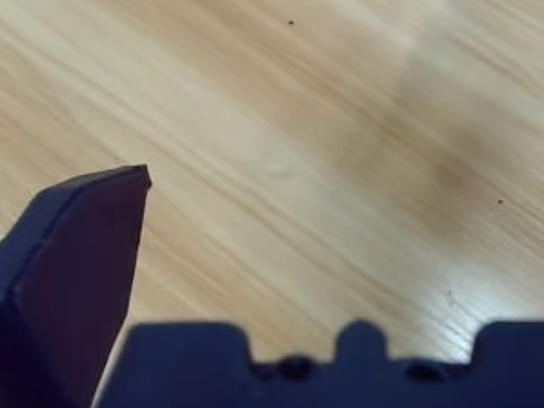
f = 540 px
Tell me the distance from the viewpoint to the point at (x=100, y=263). Use metres.
Answer:
0.102 meters
Report the depth value at the point at (x=253, y=152). Use metres.
Answer:
0.321 meters
Judge whether the point at (x=279, y=57) lies more than 0.68 meters away from the camera. Write 1 for yes and 0 for no.
Answer:
0
Let me know whether the point at (x=415, y=193) is farther from the camera than 0.41 meters. Write 1 for yes and 0 for no.
Answer:
0
From where this photo was taken, how far away is the point at (x=8, y=175), in metres?
Answer:
0.359 meters
Report the depth value at the point at (x=468, y=139). Use metres.
Answer:
0.290 meters
For this image, determine the depth of the point at (x=484, y=206). Use metres.
Answer:
0.285 meters
